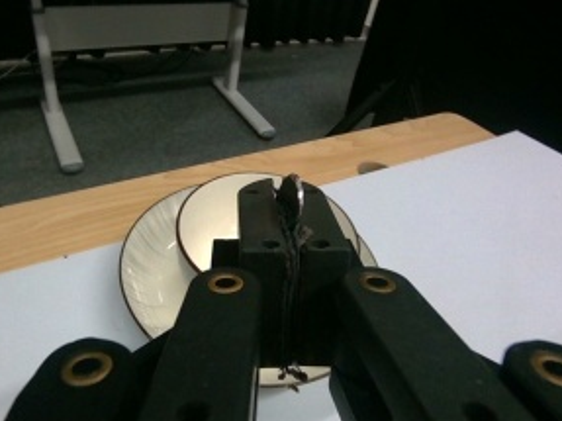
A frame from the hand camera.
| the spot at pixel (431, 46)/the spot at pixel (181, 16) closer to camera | The spot at pixel (431, 46). |
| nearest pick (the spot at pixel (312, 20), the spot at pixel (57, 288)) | The spot at pixel (57, 288). |
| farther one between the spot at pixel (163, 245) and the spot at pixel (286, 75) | The spot at pixel (286, 75). |
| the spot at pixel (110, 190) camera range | 0.39 metres. |
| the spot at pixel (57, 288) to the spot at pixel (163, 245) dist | 0.08 metres. |
